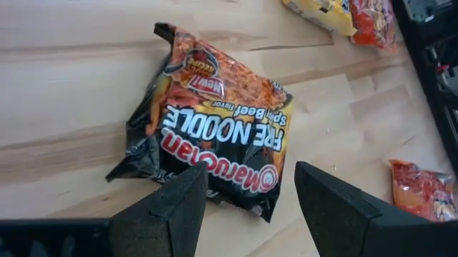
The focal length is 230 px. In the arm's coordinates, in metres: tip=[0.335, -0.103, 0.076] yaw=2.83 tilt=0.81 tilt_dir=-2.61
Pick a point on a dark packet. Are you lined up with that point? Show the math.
Dark packet: at (214, 145)
Where the gripper would land if it went straight down: (183, 175)
Error right in the picture ≈ 0.008 m
Error up in the picture ≈ 0.018 m
Picture right, in the arm's axes = (cos(yaw), sin(yaw)) = (cos(2.83), sin(2.83)) = (-0.952, 0.307)
Picture up, in the arm's axes = (-sin(yaw), cos(yaw)) = (-0.307, -0.952)
Move = error right × picture right + error up × picture up = 0.008 × (-0.952, 0.307) + 0.018 × (-0.307, -0.952) = (-0.013, -0.015) m
Target = tip + move = (0.335, -0.103) + (-0.013, -0.015) = (0.322, -0.118) m
Distance to move = √((-0.013)² + (-0.015)²) = 0.01985 m
Lined up (within 0.02 m)? 0.01985 < 0.02, so yes
